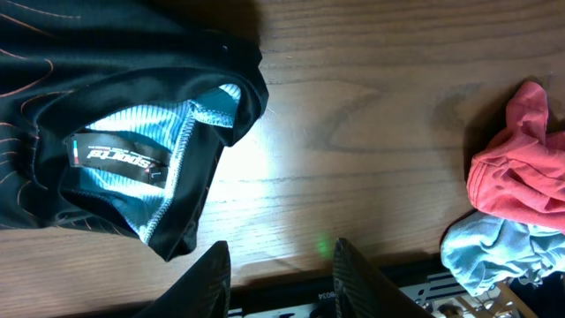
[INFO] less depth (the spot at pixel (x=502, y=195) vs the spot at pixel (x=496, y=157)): the spot at pixel (x=496, y=157)
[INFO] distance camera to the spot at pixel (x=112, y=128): 14.9 cm
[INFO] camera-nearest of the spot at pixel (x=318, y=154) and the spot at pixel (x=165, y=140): the spot at pixel (x=165, y=140)
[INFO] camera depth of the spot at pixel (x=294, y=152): 21.4 cm
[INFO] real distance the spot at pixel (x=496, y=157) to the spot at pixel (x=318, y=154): 12.9 cm
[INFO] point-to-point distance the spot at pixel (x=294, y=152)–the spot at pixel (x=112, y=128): 11.8 cm
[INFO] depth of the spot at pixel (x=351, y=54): 17.9 cm
